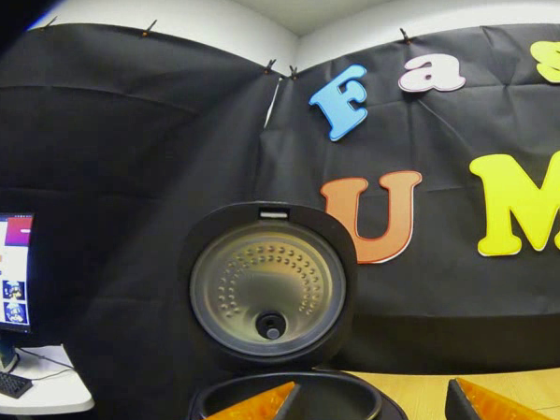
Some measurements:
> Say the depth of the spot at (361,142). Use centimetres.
90.6 centimetres
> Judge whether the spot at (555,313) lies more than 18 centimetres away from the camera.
yes
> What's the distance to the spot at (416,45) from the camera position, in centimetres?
87.3 centimetres
